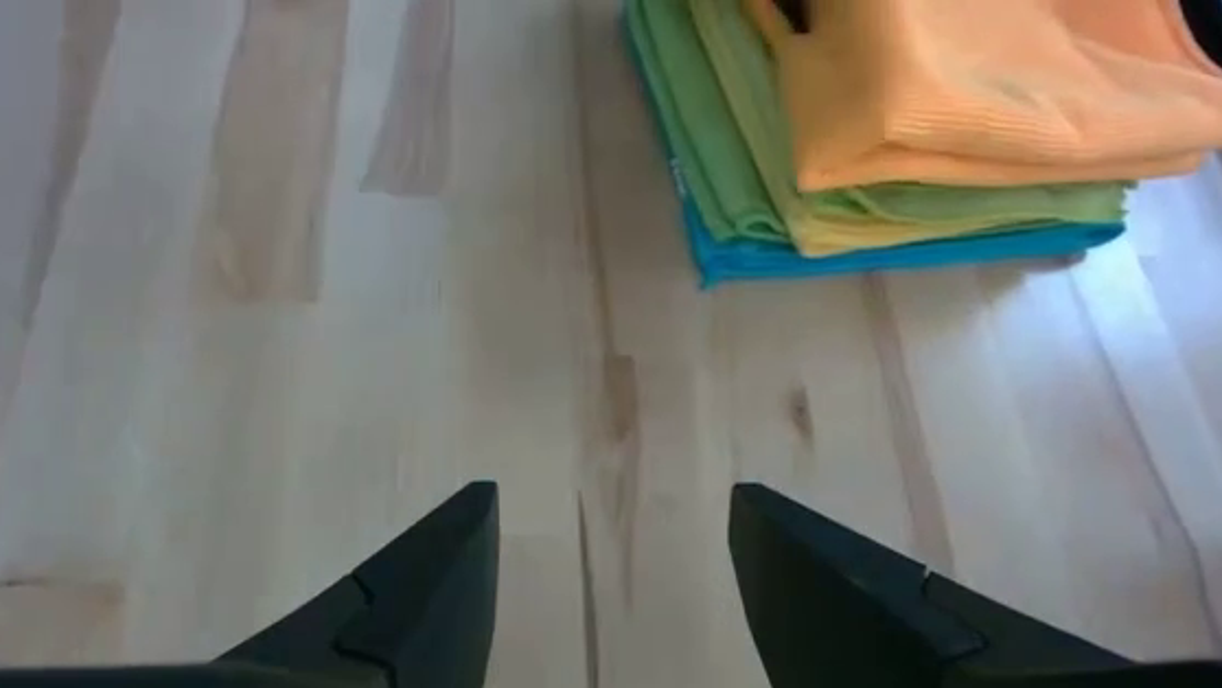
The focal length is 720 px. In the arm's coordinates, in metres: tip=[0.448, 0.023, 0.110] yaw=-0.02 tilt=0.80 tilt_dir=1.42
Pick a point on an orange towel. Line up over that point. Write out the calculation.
Orange towel: at (947, 90)
Going straight down, the gripper lands at: (548, 616)
Gap right in the picture ~ 0.113 m
Gap up in the picture ~ 0.149 m
Picture right, in the arm's axes = (cos(yaw), sin(yaw)) = (cos(-0.02), sin(-0.02)) = (1.000, -0.020)
Picture up, in the arm's axes = (-sin(yaw), cos(yaw)) = (0.020, 1.000)
Move = gap right * picture right + gap up * picture up = 0.113 * (1.000, -0.020) + 0.149 * (0.020, 1.000) = (0.116, 0.147) m
Goal = tip + move = (0.448, 0.023) + (0.116, 0.147) = (0.564, 0.170) m
Distance to move = sqrt(0.116**2 + 0.147**2) = 0.187 m
Lined up already (within 0.02 m)? 0.187 >= 0.02, so no
